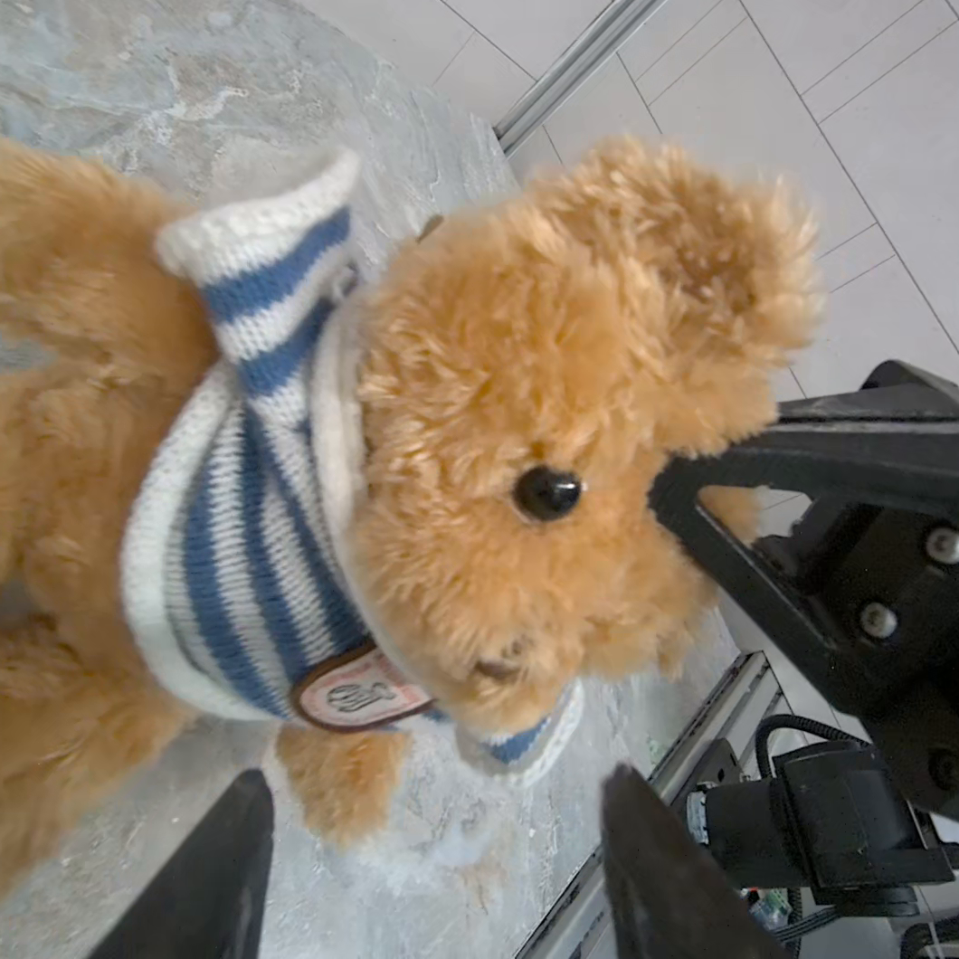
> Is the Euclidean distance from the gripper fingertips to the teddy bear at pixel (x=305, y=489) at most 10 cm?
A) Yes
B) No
A
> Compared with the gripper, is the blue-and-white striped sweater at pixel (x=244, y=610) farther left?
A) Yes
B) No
A
